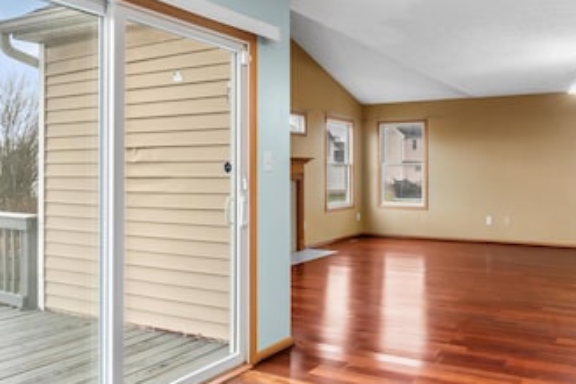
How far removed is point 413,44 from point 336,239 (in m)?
4.03

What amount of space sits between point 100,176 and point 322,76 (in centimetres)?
569

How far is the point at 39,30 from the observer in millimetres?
2416

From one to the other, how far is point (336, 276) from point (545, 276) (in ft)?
7.36

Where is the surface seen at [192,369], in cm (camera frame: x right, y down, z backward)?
(-50, 97, -310)

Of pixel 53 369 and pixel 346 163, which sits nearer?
pixel 53 369

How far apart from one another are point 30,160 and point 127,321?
102 centimetres

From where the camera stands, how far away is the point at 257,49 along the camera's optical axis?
3.22 metres

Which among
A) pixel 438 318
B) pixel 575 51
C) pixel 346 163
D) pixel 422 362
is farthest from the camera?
pixel 346 163

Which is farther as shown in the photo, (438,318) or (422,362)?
(438,318)

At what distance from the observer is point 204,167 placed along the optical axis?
3267 mm

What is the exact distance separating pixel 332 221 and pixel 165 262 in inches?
204

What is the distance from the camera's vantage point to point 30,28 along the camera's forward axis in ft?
7.81

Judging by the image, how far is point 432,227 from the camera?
835cm

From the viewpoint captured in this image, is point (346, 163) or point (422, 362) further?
point (346, 163)

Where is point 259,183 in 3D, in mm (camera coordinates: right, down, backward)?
(-154, -56, -3271)

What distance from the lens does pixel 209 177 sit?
3273mm

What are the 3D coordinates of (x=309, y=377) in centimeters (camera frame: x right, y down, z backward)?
(14, 103, -300)

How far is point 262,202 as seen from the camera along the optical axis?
3.31 m

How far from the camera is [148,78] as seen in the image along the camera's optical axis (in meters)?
2.96

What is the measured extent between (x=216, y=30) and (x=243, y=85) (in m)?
0.35

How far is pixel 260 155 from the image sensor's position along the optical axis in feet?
10.7

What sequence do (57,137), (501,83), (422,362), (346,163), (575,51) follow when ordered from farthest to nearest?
(346,163), (501,83), (575,51), (422,362), (57,137)
